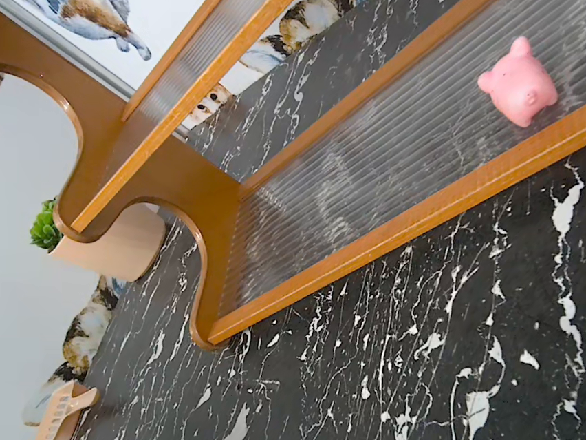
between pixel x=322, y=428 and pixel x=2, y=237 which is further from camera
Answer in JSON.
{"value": "pixel x=2, y=237"}
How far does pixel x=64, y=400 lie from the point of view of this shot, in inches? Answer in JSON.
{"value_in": 28.0}
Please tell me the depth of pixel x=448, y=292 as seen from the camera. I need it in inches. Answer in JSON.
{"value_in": 10.7}
